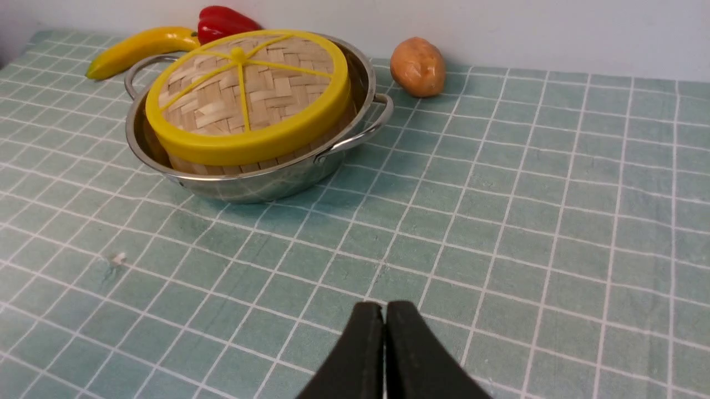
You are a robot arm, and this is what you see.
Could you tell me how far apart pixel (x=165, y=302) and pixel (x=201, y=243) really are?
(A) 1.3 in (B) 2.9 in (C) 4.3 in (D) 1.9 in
B
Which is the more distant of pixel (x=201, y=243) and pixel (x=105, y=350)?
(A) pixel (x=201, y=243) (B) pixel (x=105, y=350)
A
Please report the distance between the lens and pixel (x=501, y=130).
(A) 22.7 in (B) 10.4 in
A
